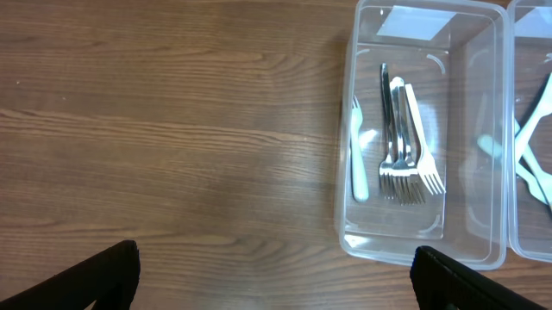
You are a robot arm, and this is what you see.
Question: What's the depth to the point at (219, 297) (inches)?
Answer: About 15.7 inches.

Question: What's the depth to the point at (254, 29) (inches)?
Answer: Looks like 17.4 inches.

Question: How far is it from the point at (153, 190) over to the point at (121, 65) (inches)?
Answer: They're about 8.1 inches apart.

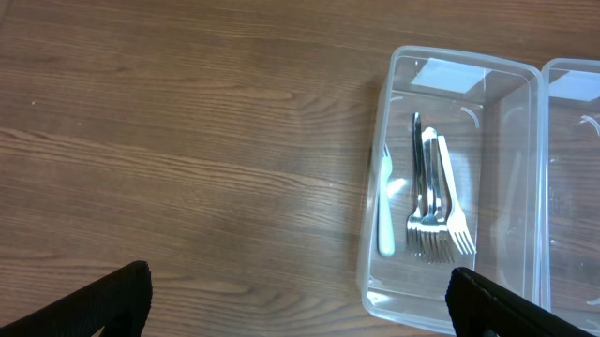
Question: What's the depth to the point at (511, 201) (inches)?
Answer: About 16.7 inches.

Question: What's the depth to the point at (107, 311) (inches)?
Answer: Looks like 2.9 inches.

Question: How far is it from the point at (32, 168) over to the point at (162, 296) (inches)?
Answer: They're about 10.4 inches apart.

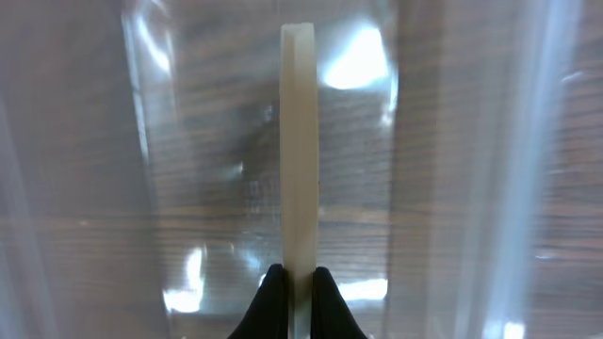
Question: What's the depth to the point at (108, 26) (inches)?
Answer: About 7.0 inches.

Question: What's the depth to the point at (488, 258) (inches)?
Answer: Looks like 8.4 inches.

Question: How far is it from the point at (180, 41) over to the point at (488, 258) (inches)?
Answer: They're about 9.7 inches apart.

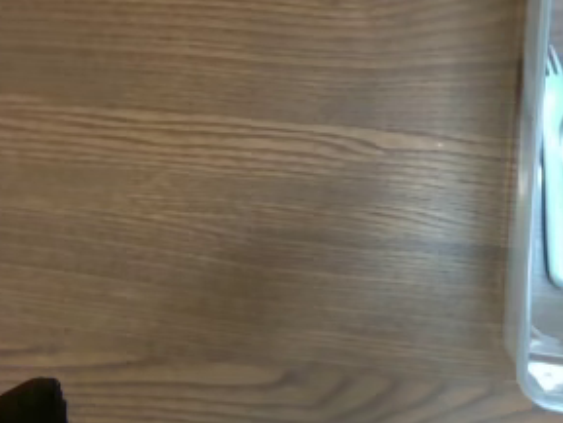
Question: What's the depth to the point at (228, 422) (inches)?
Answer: About 16.6 inches.

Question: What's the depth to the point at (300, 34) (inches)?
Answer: Looks like 16.9 inches.

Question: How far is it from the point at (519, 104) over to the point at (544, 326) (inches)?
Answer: They're about 5.8 inches apart.

